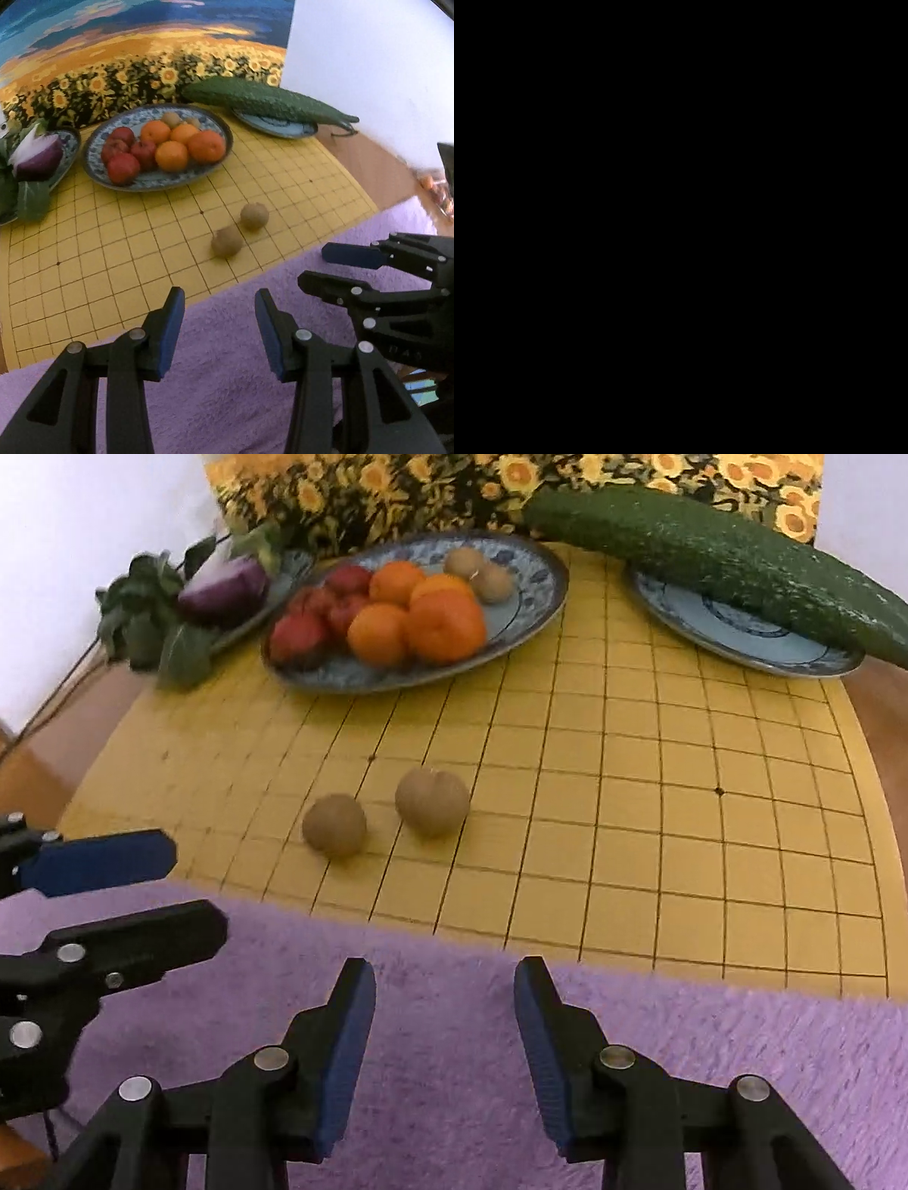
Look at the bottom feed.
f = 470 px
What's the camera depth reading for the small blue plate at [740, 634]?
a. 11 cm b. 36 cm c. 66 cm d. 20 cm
d

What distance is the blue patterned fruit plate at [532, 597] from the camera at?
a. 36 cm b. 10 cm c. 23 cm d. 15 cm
c

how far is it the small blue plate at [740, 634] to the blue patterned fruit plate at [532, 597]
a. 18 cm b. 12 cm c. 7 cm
b

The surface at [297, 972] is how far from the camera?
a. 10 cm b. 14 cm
b

